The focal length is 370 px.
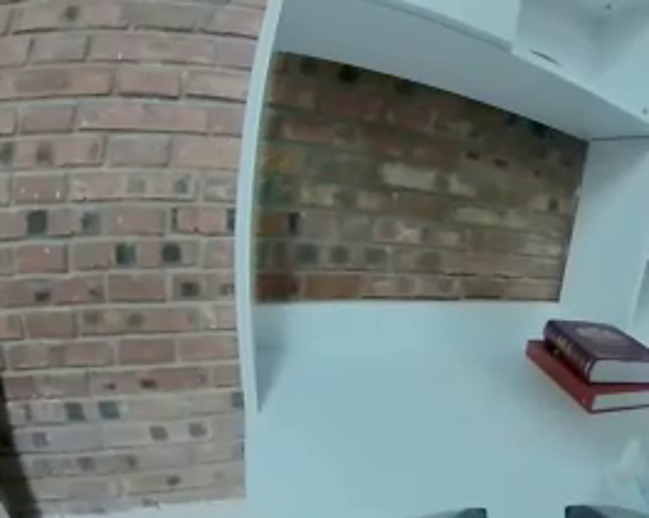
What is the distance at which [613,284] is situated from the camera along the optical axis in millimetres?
621

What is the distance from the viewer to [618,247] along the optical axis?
24.17 inches

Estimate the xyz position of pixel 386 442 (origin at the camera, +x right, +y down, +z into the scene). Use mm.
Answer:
(59, 216, 415)

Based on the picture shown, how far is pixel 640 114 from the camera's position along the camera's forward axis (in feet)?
1.59

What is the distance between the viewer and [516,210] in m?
0.81

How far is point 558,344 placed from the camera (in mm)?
573

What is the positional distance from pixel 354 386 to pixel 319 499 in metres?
0.24

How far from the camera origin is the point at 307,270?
2.566ft

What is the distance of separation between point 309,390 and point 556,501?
0.37 metres

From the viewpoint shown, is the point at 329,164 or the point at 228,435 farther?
the point at 228,435

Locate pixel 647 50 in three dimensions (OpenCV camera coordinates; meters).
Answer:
(0.600, -0.485, 0.539)

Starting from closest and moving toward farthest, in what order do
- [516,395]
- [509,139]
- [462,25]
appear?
1. [462,25]
2. [516,395]
3. [509,139]

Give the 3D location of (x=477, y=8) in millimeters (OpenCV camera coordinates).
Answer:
(158, -326, 416)

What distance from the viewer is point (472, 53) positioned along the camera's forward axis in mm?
483

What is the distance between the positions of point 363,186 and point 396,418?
1.520ft

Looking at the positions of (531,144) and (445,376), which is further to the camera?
(531,144)

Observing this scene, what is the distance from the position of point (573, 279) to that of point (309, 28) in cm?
74.4

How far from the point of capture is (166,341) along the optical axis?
30.12 inches

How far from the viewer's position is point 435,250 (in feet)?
2.65

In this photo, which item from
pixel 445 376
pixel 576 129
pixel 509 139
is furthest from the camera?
pixel 509 139

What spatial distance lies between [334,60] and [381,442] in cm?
60.9

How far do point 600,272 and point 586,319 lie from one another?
121 mm
